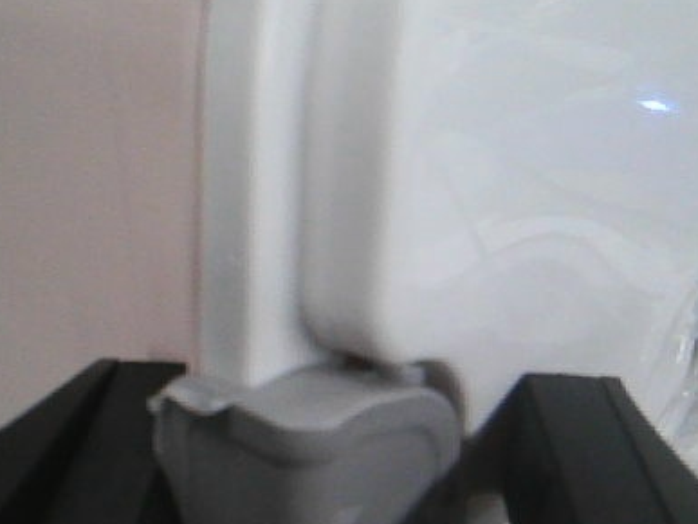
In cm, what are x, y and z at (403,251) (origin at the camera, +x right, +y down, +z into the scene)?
(0.6, -0.1, 9.6)

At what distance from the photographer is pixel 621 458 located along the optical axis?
94 millimetres

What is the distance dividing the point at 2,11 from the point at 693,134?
102 mm

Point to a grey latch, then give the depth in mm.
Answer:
(309, 512), 91 mm

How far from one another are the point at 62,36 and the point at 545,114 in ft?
0.188

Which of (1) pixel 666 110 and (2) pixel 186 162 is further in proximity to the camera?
(1) pixel 666 110

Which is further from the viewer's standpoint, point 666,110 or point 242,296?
point 666,110

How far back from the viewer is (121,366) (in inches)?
4.25

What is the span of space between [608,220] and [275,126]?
0.197ft

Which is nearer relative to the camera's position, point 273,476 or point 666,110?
point 273,476

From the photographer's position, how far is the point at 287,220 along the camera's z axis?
0.095 meters

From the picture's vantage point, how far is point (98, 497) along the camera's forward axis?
8.6 cm

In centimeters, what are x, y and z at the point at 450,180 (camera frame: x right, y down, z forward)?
(1.1, -0.9, 9.9)

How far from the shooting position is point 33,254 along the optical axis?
11.8 centimetres

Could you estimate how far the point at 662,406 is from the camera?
0.598ft

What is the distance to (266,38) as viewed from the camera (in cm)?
8.6

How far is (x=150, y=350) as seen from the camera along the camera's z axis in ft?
0.357
